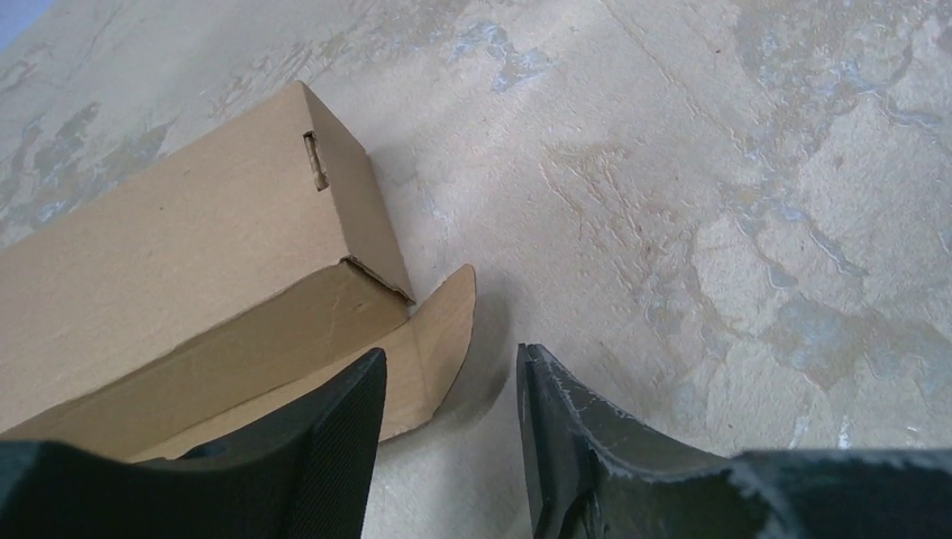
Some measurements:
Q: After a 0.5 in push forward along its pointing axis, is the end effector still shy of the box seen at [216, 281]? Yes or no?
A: yes
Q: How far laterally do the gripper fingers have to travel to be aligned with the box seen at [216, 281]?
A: Something like 3.3 in left.
